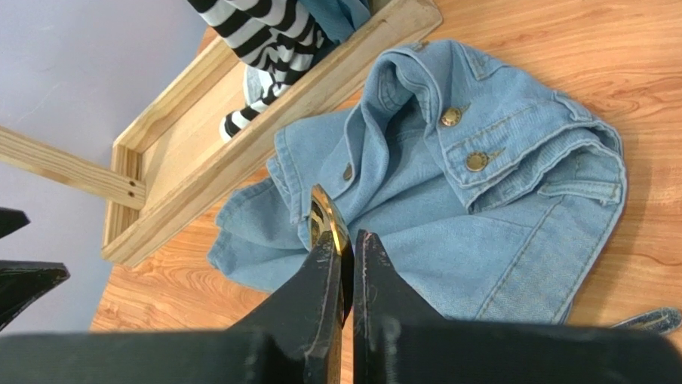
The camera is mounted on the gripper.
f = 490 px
range offset the spot at column 32, row 56 behind the spot at column 671, row 225 (inches): 17.6
nearest to cam (the spot at column 225, row 148|the spot at column 86, row 16): spot at column 225, row 148
d(the spot at column 606, row 148, the spot at column 671, row 225) (inches): 2.5
the spot at column 625, row 215 camera distance (inches): 12.8
further back: the spot at column 317, row 108 or the spot at column 606, row 148: spot at column 317, row 108
